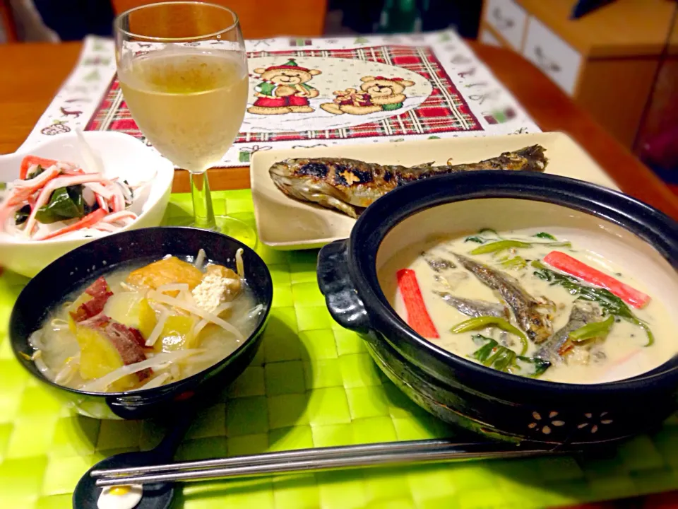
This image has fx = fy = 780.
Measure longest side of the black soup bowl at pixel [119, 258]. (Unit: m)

0.134

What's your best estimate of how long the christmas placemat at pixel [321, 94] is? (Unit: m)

0.400

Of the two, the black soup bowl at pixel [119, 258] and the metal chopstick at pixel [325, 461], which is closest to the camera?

metal chopstick

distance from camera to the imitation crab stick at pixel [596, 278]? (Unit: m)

0.413

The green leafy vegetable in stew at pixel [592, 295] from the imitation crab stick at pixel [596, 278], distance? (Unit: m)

0.013

